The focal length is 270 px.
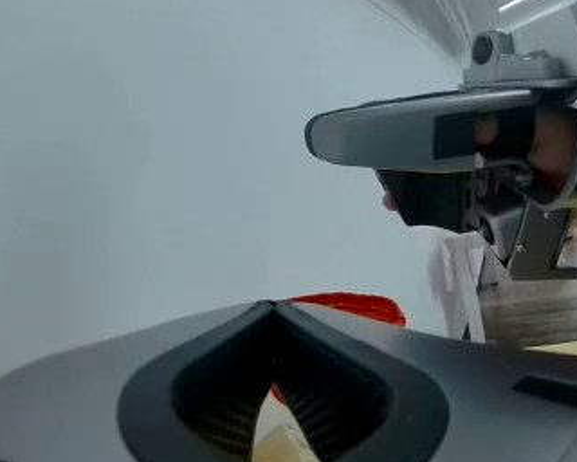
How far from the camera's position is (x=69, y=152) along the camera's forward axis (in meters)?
0.300

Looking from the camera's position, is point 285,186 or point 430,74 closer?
point 285,186

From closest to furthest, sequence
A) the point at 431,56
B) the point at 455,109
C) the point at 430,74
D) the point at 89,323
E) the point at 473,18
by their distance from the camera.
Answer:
1. the point at 455,109
2. the point at 89,323
3. the point at 430,74
4. the point at 431,56
5. the point at 473,18

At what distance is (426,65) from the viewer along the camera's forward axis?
2.010m

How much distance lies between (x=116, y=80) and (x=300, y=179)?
1.447ft

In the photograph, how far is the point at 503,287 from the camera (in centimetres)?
169.3

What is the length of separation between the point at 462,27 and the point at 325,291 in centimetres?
562.1

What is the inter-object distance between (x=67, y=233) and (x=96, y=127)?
6.39 inches

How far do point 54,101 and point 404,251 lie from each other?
1.079m

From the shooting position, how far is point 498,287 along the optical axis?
1713 mm

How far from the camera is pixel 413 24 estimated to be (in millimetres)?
2242

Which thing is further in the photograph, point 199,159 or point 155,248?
point 199,159

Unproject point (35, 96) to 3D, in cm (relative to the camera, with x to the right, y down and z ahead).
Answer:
(-36.0, -17.1, 25.9)

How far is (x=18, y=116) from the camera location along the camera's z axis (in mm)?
246

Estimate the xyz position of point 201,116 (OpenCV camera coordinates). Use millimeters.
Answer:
(-164, -211, 461)

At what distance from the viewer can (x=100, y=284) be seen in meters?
0.328

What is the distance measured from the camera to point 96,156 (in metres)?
0.329

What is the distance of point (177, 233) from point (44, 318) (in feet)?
0.737

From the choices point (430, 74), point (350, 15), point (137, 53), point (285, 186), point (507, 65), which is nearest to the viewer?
point (507, 65)

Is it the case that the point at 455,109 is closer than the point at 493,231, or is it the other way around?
the point at 455,109

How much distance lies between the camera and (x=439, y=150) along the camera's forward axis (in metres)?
0.106

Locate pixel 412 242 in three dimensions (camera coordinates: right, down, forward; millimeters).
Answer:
(489, 59, 1060)

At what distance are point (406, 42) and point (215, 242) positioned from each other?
2.193 metres
